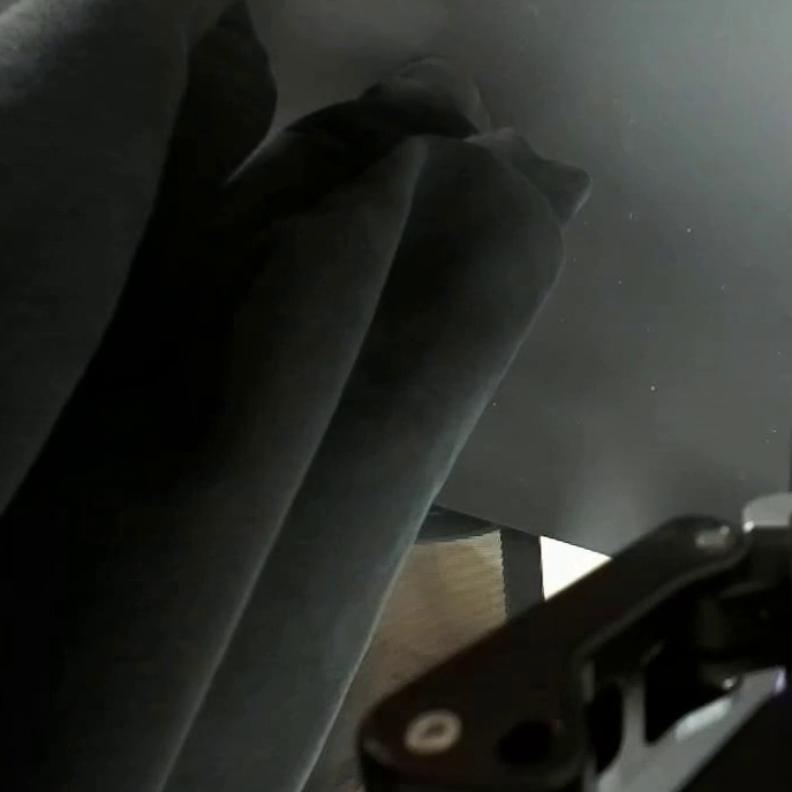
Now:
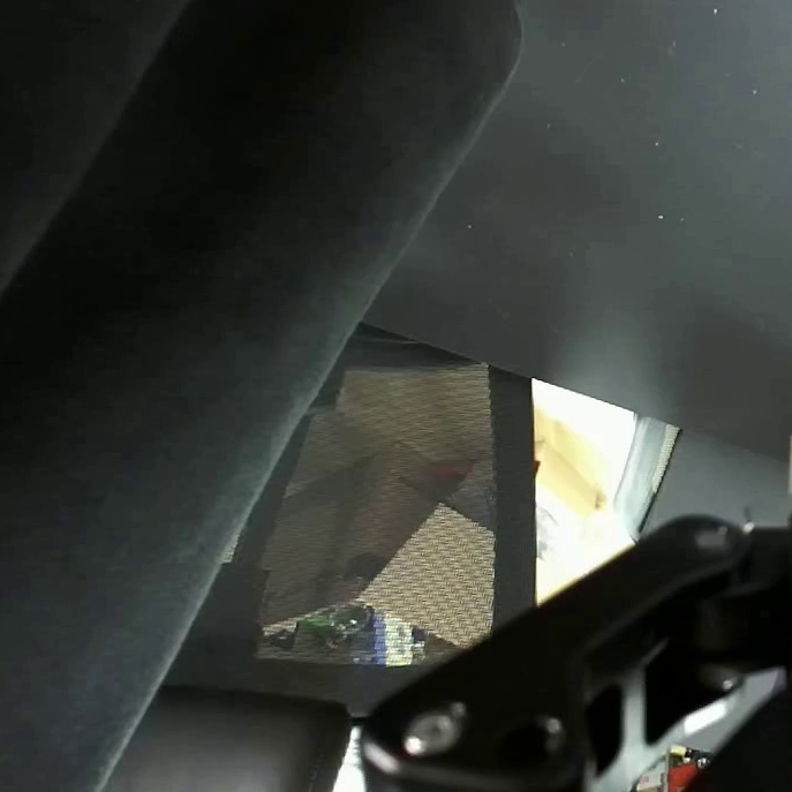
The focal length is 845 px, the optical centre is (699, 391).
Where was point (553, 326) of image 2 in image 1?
[561, 490]
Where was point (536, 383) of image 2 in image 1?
[545, 542]
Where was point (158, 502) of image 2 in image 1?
[374, 541]
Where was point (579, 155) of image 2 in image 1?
[584, 343]
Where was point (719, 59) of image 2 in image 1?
[693, 265]
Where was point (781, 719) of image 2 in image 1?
on the gripper
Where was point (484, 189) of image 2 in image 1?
[506, 375]
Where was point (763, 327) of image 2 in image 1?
[742, 479]
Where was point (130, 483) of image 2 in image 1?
[363, 526]
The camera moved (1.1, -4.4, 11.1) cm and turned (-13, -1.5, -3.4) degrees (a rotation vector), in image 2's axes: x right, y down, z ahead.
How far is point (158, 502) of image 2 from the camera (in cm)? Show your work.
Match in image 1: (374, 541)
Lens distortion: small
Corrected for the turn = (374, 541) rotated by (13, 1.5, 3.4) degrees = (400, 329)
Parallax in x = 400 - 158 = 242 px
Pixels from centre = 400 - 699 = -299 px
Depth = (focal length × move right - pixels from centre × move ahead) / parallax = (845 × 1.1 - (-299) × 11.1) / 242 = (929.5 - (-3318.9)) / 242 = 4248.4 / 242 = 17.6 cm
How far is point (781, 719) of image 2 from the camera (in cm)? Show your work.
Match in image 1: it moves with the camera, so can't triangulate
Depth by eye ≈ 9.0 cm
